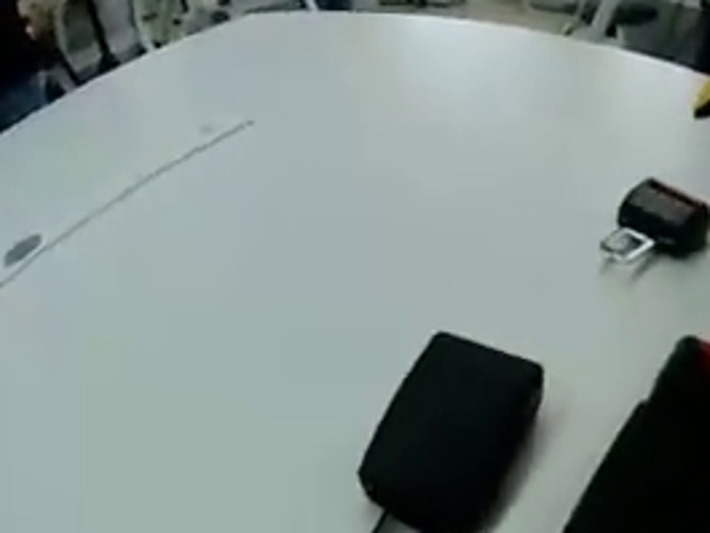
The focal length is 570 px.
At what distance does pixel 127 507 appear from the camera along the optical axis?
221mm

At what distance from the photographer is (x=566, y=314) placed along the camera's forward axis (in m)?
0.277

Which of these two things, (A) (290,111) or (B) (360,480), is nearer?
(B) (360,480)

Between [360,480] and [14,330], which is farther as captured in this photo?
[14,330]

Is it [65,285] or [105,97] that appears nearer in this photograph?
[65,285]

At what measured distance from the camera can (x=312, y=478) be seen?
22.1 centimetres

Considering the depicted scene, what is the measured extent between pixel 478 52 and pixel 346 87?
18.3 cm

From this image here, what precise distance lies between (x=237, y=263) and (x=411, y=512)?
0.202m

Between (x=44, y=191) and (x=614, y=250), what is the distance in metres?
0.506

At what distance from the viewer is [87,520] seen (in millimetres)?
217

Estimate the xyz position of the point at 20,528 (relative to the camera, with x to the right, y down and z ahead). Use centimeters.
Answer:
(-16.6, 11.1, 21.8)

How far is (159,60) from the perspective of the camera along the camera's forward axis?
2.734 ft

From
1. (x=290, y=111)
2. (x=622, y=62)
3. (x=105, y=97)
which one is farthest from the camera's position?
(x=105, y=97)

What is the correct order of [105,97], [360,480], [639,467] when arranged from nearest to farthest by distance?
[639,467] < [360,480] < [105,97]

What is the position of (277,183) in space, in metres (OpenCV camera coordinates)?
(-0.058, -0.063, 0.421)

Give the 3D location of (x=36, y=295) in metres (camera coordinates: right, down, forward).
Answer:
(-0.228, 0.007, 0.365)

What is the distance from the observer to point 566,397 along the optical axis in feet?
0.775

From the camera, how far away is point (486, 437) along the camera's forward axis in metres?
0.197

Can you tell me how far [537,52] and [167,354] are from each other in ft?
1.849

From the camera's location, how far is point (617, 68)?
597 millimetres

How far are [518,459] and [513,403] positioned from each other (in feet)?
0.095

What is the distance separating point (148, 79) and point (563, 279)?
0.670 metres

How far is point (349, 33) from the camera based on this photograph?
2.523 feet
